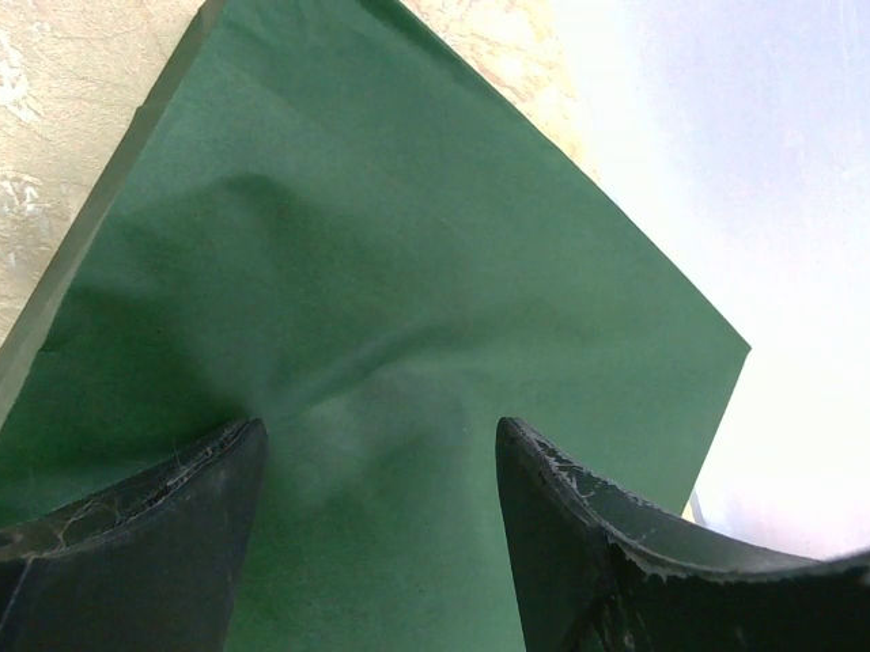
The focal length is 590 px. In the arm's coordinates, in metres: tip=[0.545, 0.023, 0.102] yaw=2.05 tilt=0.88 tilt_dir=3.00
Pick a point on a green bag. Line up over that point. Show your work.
Green bag: pixel (351, 270)
Where the gripper would land: (336, 407)
Gap right in the image ≈ 0.004 m
Gap up in the image ≈ 0.038 m
Image right, in the arm's axes = (cos(yaw), sin(yaw)) = (cos(2.05), sin(2.05)) = (-0.461, 0.887)
Image up, in the arm's axes = (-sin(yaw), cos(yaw)) = (-0.887, -0.461)
Move = gap right × image right + gap up × image up = 0.004 × (-0.461, 0.887) + 0.038 × (-0.887, -0.461) = (-0.036, -0.014) m
Goal = tip + move = (0.545, 0.023) + (-0.036, -0.014) = (0.509, 0.009) m
Length of the move = √((-0.036)² + (-0.014)²) = 0.039 m
Lined up before moving (within 0.02 m)? 0.039 ≥ 0.02, so no
